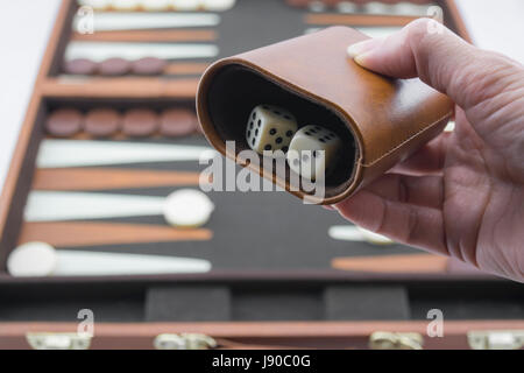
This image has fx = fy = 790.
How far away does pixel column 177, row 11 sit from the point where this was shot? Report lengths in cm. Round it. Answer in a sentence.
The camera sees pixel column 177, row 11 at a depth of 63 centimetres.

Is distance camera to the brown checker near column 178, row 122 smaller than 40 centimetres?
No.

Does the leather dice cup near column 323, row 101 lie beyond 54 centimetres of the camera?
No.

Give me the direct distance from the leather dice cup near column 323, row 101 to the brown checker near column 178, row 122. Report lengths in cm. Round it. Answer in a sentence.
Between the leather dice cup near column 323, row 101 and the brown checker near column 178, row 122, the distance is 25 centimetres.

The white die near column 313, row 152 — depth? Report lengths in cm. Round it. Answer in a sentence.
The white die near column 313, row 152 is at a depth of 31 centimetres.

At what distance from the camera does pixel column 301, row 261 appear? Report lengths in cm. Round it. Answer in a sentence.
The distance from the camera to pixel column 301, row 261 comes out to 47 centimetres.

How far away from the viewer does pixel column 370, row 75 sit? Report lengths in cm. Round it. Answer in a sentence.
From the lens, pixel column 370, row 75 is about 32 centimetres away.

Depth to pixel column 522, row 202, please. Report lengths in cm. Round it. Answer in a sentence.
From the viewpoint of this photo, pixel column 522, row 202 is 33 centimetres away.

